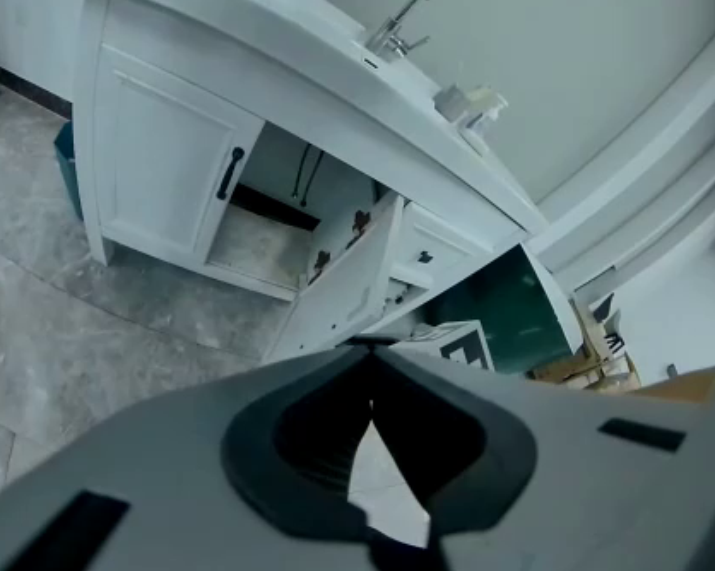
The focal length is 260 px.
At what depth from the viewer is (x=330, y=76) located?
0.25m

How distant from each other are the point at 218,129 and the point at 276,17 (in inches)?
7.75

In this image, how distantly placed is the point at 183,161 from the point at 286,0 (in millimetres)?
486

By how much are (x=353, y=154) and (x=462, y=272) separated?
0.46 metres

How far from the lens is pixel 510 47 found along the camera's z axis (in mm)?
591

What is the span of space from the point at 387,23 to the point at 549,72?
76.9cm

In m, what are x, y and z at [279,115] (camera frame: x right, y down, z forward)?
(-0.117, -0.240, 0.309)

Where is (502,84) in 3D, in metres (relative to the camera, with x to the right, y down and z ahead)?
(0.577, -0.761, 0.723)

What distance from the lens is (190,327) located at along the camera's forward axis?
716 millimetres

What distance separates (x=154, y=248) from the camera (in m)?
0.56

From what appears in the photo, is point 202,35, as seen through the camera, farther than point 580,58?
No

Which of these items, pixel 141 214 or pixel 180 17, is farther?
pixel 141 214

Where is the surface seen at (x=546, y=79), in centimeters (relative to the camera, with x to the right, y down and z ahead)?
(78.9, -80.1, 68.1)

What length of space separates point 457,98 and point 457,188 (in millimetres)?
417

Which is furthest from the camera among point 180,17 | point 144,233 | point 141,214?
point 144,233

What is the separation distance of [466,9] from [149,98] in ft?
3.14

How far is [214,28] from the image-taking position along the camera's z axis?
0.18 metres

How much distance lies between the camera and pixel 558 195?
120.3 cm

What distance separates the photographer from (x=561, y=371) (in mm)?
1611

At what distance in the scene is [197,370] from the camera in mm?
685

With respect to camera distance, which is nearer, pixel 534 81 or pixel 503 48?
pixel 503 48

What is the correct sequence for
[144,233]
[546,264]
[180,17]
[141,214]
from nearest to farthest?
[180,17]
[141,214]
[144,233]
[546,264]

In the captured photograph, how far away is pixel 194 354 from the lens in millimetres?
694
